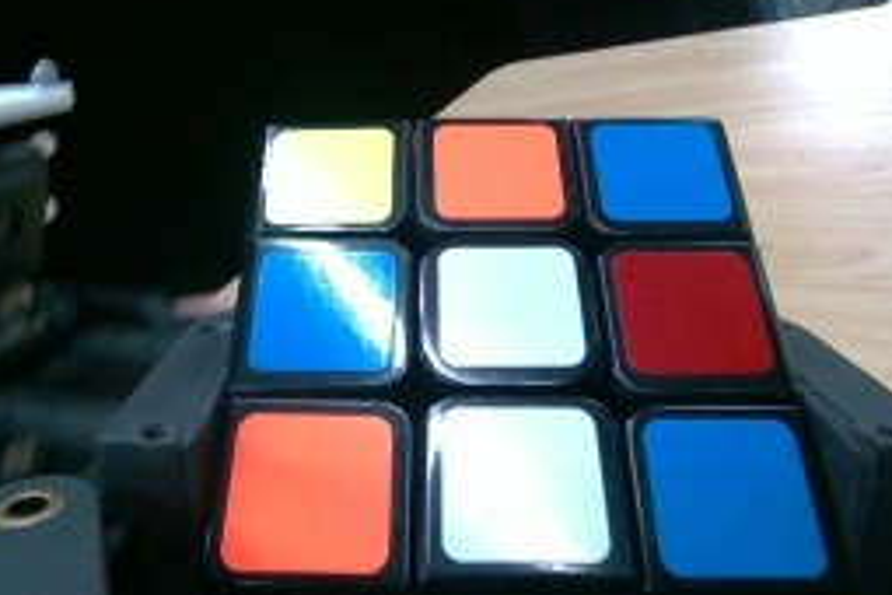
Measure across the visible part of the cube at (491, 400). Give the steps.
Actual size ≈ 5.9 cm
Opposite edges: (229, 400), (799, 400)
Size in the image = 799 - 229 = 570 px
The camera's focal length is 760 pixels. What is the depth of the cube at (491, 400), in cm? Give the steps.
Distance = focal length × actual size / size in the image = 760 × 5.9 / 570 = 7.9 cm
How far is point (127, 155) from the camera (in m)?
1.12
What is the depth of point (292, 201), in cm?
9.3
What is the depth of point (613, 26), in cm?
148.7
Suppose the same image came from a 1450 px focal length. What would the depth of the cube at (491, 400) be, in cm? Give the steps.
Distance = focal length × actual size / size in the image = 1450 × 5.9 / 570 = 15.0 cm
